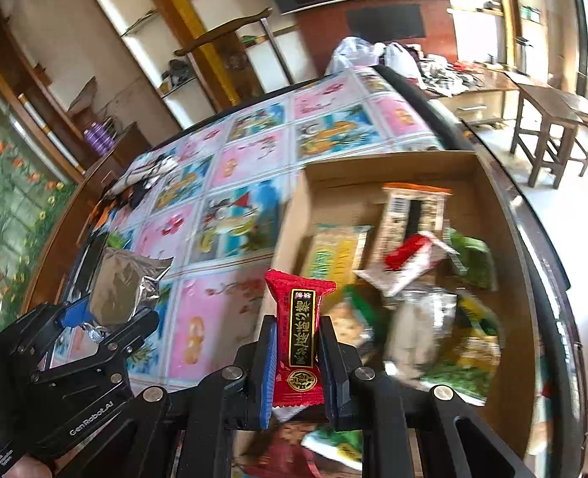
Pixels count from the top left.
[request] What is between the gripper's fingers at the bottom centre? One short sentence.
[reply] It is a small red packet with gold and black markings.
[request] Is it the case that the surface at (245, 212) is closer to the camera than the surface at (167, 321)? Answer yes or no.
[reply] No
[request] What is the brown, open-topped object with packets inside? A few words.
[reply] A cardboard box
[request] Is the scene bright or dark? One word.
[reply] Bright
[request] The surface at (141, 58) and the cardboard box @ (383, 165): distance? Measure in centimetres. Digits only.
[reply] 157.1
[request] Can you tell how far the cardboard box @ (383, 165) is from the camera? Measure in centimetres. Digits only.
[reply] 26.7
